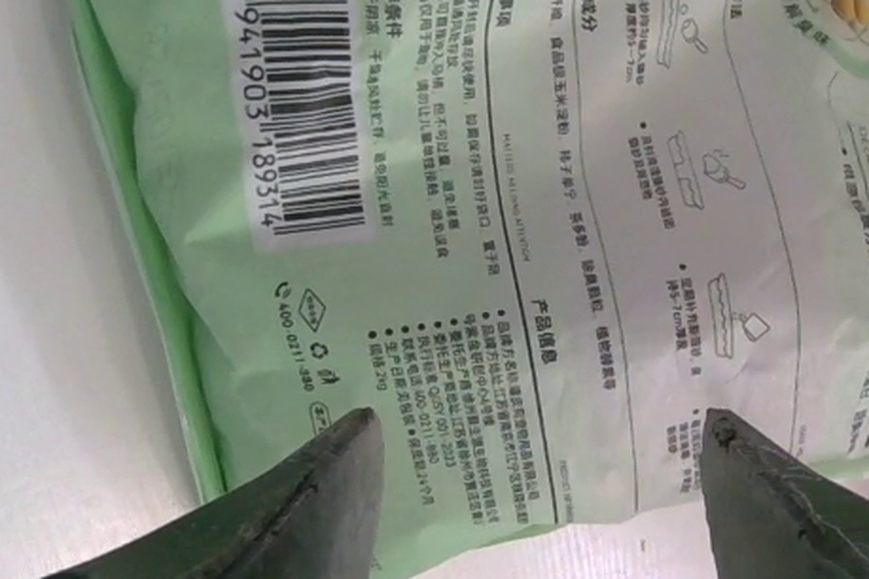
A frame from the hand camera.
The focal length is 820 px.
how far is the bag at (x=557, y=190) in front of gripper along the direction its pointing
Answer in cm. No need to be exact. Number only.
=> 10
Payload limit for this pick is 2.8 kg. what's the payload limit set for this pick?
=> 2.8 kg
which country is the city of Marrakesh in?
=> Marrakesh is in Morocco.
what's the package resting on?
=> It's lying on a plain white surface.
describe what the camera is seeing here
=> A pale green package with Chinese text, small drawings and a barcode lies on a white surface, with two dark gripper fingers reaching in from the bottom of the view.
